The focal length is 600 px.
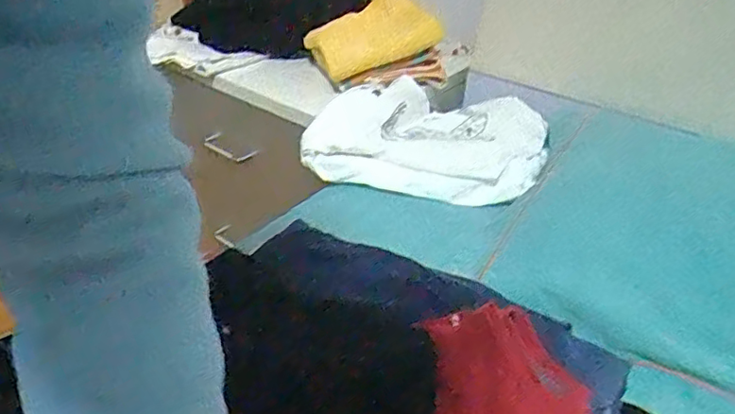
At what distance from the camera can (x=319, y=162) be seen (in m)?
0.789

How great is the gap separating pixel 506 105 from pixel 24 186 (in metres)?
0.770

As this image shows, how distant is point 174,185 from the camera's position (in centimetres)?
26.2

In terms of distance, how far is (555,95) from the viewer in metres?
0.916

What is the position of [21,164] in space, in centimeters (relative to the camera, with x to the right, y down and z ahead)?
(-14.1, -1.7, 24.7)

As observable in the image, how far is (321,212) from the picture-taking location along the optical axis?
75.0cm

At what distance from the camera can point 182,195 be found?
26.6 centimetres

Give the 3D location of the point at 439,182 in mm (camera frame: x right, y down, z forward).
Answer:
(92, -31, 766)

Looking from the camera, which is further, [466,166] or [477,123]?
[477,123]

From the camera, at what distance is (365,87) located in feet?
2.965

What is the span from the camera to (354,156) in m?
0.782

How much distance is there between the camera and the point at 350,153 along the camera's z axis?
0.790 meters

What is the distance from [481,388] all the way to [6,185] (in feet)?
1.006

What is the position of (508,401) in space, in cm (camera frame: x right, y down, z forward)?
(9.4, 13.0, 40.4)

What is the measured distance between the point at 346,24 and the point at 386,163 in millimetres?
352

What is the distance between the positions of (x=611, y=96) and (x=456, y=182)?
23.3 centimetres

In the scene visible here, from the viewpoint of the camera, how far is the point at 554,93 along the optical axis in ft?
3.038

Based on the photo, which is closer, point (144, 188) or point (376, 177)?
point (144, 188)

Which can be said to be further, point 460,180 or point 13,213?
point 460,180

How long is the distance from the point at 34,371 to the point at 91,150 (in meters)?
0.090

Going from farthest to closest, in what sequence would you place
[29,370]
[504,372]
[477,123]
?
[477,123] → [504,372] → [29,370]

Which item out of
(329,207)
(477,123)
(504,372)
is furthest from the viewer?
(477,123)

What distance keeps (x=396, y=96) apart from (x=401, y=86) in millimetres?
21
